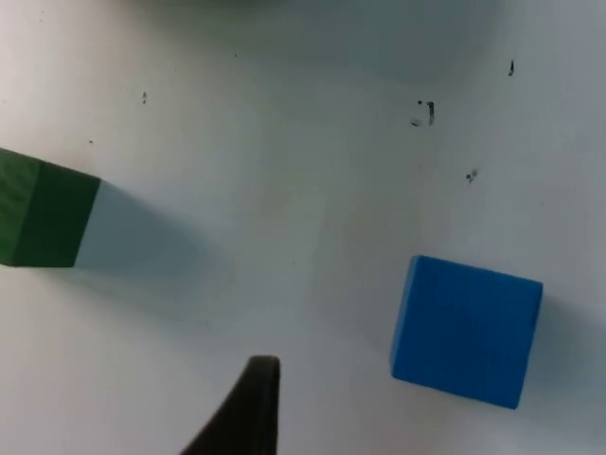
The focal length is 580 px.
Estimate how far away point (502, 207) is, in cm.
27.5
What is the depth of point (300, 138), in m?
0.29
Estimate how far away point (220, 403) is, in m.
0.29
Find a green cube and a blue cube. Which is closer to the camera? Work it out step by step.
Green cube: at (47, 198), depth ≈ 26.7 cm
Blue cube: at (468, 318), depth ≈ 22.6 cm
Depths: 22.6 < 26.7
Closer to the camera: blue cube
